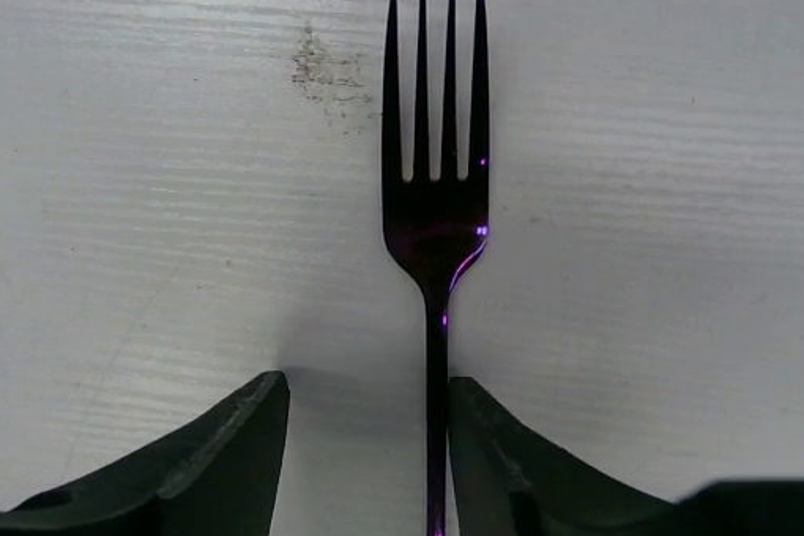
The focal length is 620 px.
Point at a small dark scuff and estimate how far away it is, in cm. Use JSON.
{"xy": [327, 78], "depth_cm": 12.9}
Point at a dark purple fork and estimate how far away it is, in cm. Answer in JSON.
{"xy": [432, 216], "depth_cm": 13.4}
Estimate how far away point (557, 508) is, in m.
0.069
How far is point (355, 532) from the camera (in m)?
0.162
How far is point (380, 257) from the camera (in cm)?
14.0
